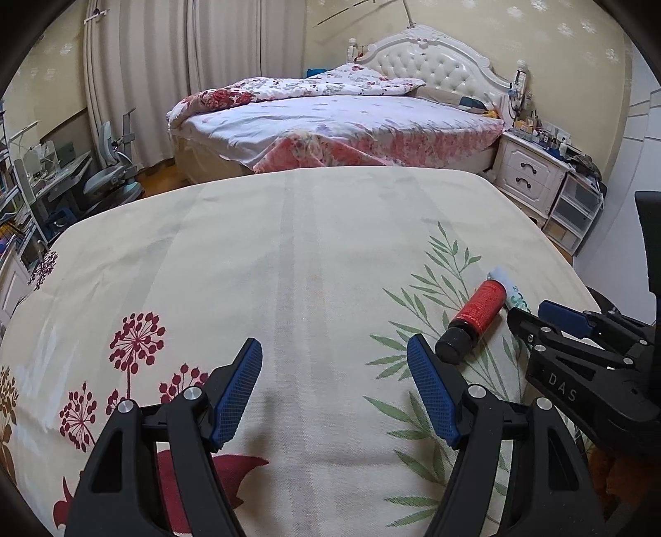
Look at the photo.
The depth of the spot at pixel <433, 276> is 19.2 centimeters.
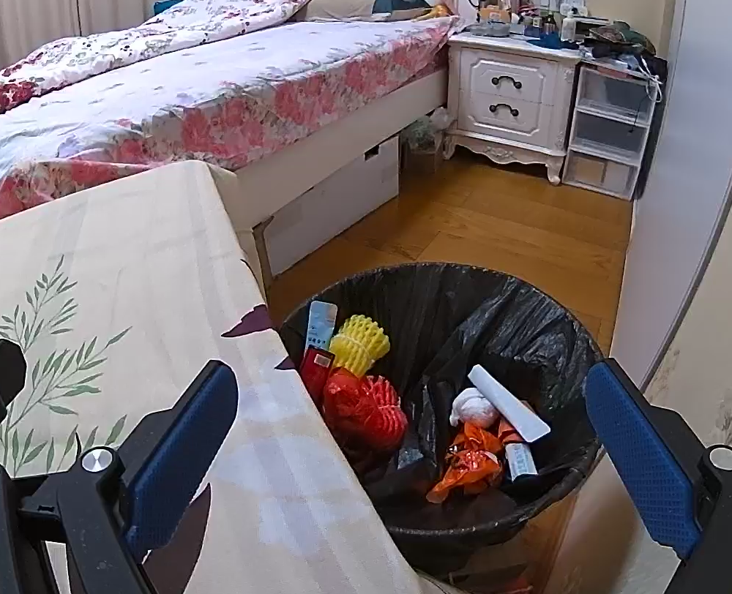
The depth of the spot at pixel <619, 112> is 144.0 centimeters.
